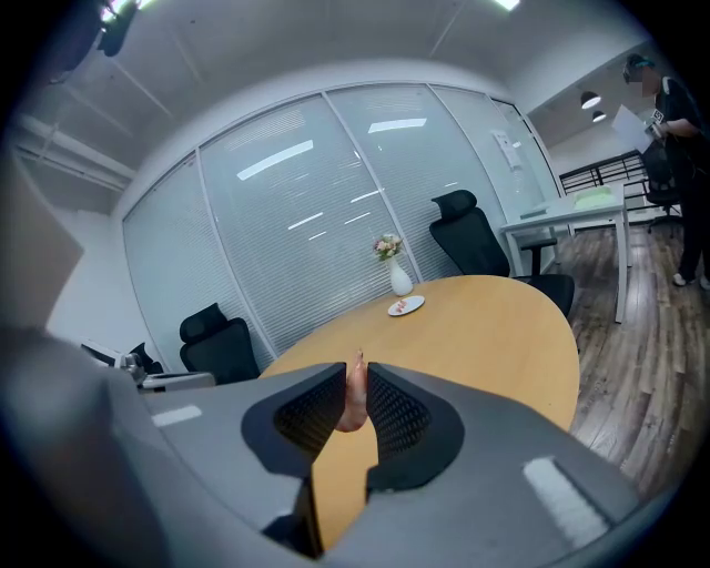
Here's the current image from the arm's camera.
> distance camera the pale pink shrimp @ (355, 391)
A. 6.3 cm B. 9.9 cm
B.
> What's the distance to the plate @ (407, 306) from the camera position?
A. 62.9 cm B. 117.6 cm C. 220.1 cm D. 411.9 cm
A.
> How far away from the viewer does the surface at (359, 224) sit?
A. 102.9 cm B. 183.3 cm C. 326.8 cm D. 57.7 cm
A.
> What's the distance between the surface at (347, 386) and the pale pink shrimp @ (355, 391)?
0.6 cm
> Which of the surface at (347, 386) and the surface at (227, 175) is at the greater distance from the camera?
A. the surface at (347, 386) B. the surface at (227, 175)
B.
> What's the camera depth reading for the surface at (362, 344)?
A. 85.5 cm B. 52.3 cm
B.
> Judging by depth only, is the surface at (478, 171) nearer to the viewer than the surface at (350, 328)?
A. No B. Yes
A.
